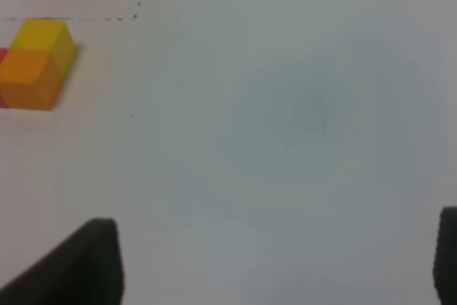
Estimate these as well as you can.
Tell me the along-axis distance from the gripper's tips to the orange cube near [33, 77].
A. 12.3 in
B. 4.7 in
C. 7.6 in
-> A. 12.3 in
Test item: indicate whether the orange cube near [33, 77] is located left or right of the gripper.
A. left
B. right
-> A. left
